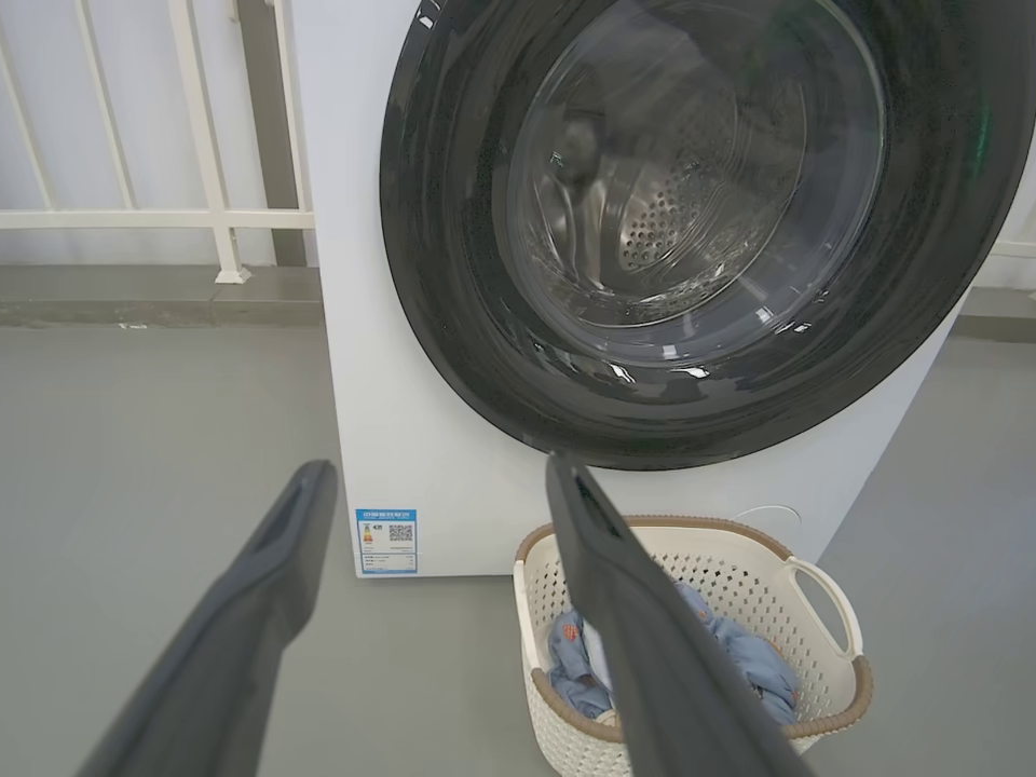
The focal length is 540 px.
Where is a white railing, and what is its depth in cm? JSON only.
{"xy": [38, 217], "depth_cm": 114.8}
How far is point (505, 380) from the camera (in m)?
0.453
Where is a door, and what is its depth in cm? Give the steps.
Location: (468, 325)
Opposite edges: (383, 235), (996, 235)
Size in the image = 996 - 383 = 613 px
Physical size ≈ 46.1 cm
Distance from the camera = focal length · physical size / size in the image = 540 · 46.1 / 613 = 40.6 cm
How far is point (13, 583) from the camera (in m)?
0.611
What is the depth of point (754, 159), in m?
0.429
